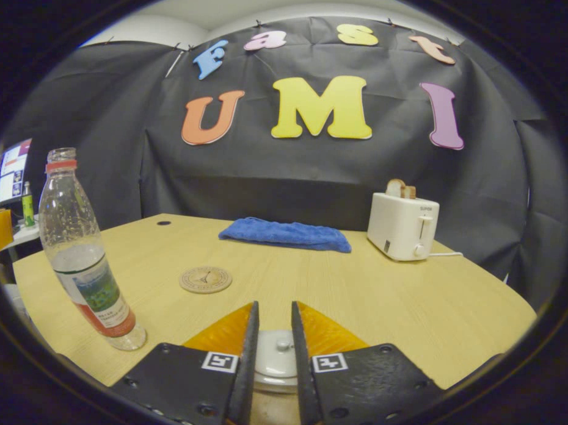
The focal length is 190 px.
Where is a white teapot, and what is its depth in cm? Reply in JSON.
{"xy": [276, 363], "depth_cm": 7.1}
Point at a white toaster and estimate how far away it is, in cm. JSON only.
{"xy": [403, 225], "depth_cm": 37.7}
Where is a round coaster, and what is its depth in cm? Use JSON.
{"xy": [205, 279], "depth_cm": 30.4}
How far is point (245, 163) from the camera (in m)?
0.699
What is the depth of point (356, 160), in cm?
58.0
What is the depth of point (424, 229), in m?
0.358
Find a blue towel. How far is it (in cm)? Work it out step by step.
Position in the image: (285, 233)
Opposite edges: (227, 227), (348, 242)
Apparent span = sqrt((348 - 227)^2 + (242 - 227)^2) = 122 px
Physical span: about 35.4 cm
Distance = focal length * physical span / apparent span = 190 * 35.4 / 122 = 55.1 cm
